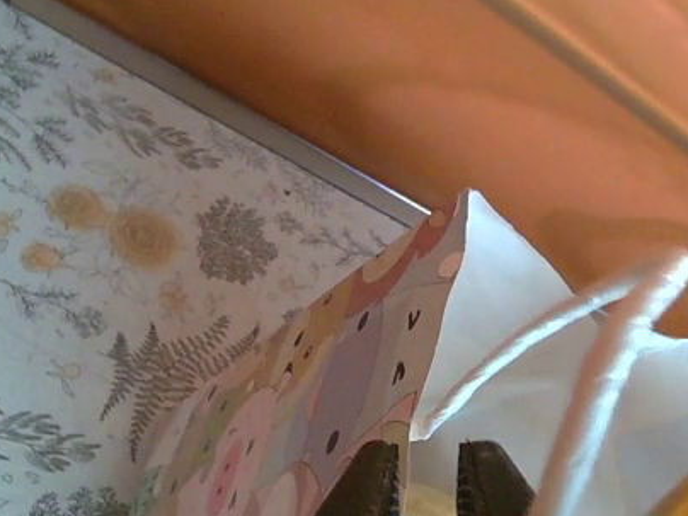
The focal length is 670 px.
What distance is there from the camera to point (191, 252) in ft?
1.418

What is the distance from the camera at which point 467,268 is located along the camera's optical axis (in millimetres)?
166

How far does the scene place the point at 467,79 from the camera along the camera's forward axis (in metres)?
0.469

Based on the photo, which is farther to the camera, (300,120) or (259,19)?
(300,120)

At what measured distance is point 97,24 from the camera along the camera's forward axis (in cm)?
48.6

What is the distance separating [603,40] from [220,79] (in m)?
0.280

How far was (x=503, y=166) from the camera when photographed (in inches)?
20.86

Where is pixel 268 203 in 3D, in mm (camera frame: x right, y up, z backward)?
(-52, 39, -478)

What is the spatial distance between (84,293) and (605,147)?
377mm

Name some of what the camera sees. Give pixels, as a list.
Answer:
- cord handle (596, 346)

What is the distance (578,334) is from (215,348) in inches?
10.04

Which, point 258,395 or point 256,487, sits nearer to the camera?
point 256,487

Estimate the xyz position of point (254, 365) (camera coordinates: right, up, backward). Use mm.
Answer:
(-36, -44, -277)

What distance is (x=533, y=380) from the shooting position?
0.788ft

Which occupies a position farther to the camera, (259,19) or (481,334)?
(259,19)

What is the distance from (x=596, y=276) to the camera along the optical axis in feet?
2.044

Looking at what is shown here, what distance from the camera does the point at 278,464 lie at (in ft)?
0.645

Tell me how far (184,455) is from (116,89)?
10.22 inches
